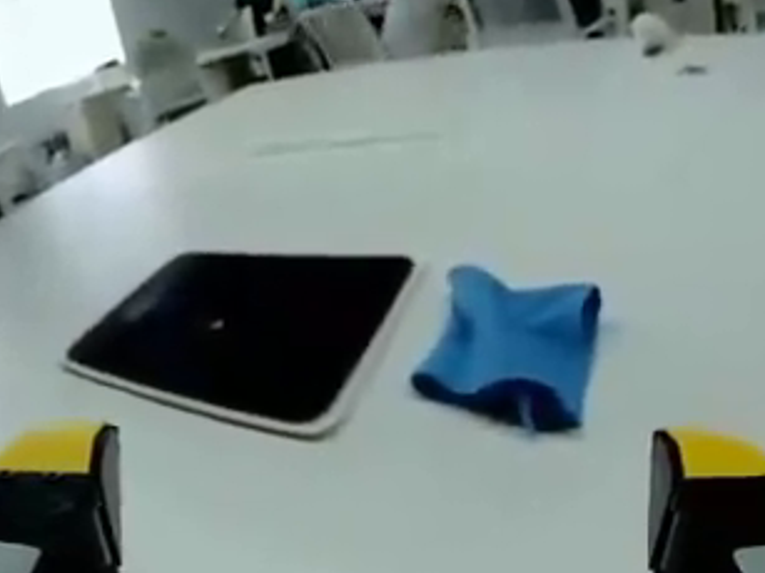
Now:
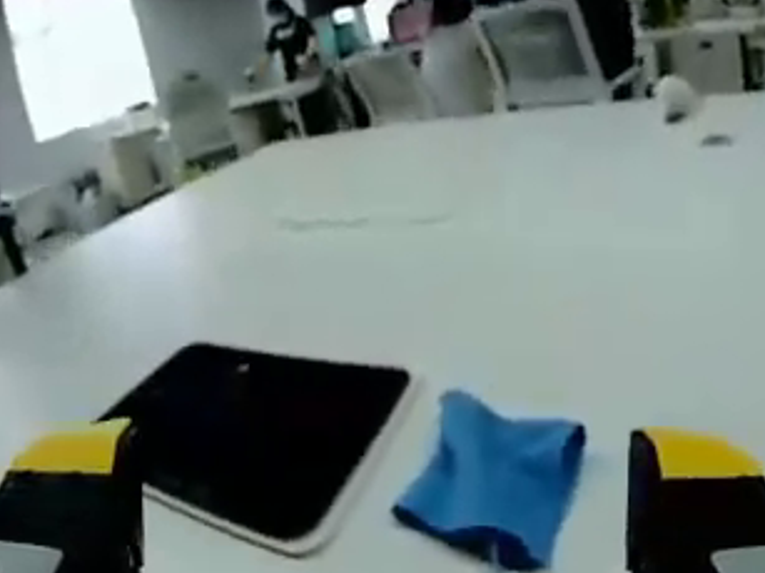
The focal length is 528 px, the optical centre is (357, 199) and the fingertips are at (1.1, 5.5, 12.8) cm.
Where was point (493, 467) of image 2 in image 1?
[510, 333]
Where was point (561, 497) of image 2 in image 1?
[586, 353]
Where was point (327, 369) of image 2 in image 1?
[327, 264]
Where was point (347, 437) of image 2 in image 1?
[352, 324]
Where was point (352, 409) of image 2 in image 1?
[355, 299]
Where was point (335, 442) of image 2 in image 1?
[340, 330]
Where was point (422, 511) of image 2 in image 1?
[442, 376]
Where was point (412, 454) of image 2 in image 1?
[424, 329]
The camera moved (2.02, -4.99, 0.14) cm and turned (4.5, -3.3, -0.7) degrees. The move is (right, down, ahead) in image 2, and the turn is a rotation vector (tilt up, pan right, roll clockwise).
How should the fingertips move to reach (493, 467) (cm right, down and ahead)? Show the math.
Match in image 1: (510, 333)
Lens distortion: too large to triangulate
Depth ≈ 23.6 cm
Right of the camera ≈ 6.8 cm
Down from the camera ≈ 13.6 cm
Offset = (right, down, depth) − fingertips = (6.8, 13.6, 23.6) − (1.1, 5.5, 12.8) = (5.7, 8.1, 10.8) cm
Between the fingers? no
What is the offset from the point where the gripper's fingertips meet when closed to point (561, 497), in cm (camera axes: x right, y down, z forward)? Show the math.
Match in image 1: (586, 353)
Lens distortion: too large to triangulate
Depth ≈ 21.7 cm
Right of the camera ≈ 10.1 cm
Down from the camera ≈ 14.7 cm
Offset = (right, down, depth) − fingertips = (10.1, 14.7, 21.7) − (1.1, 5.5, 12.8) = (9.0, 9.2, 8.9) cm
Between the fingers? no
